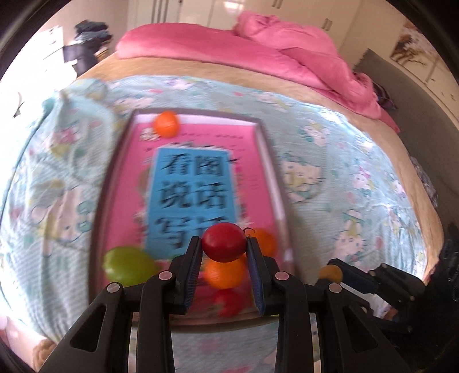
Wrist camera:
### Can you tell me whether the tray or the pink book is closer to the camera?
Should be the pink book.

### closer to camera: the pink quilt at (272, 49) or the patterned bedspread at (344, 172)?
The patterned bedspread is the nearer one.

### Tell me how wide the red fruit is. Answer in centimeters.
About 3.0 cm, judging by the image.

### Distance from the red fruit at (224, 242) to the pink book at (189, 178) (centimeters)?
Close to 14.0 cm.

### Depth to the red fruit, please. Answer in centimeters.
Its depth is about 11.1 cm.

